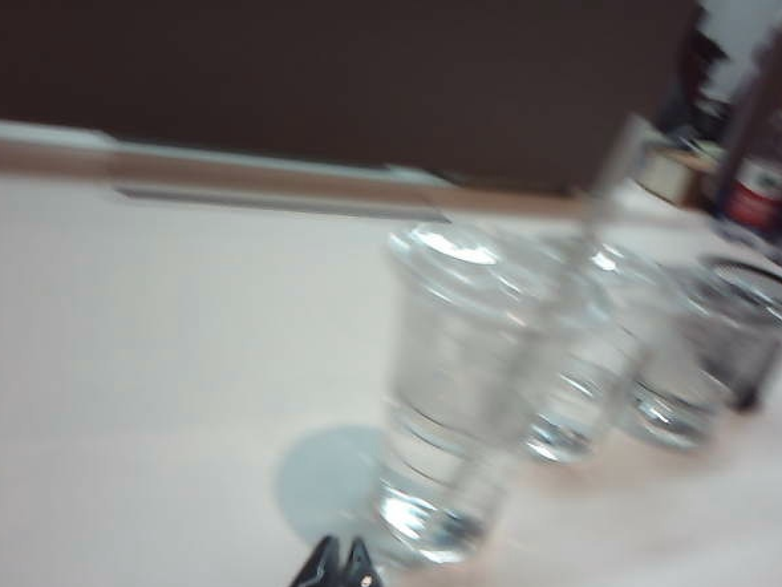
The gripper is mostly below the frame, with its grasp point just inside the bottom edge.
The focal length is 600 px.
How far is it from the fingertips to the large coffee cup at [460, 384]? approx 17.2 cm
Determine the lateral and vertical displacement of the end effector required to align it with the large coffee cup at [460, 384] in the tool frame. 3.3 cm to the right, 7.3 cm down
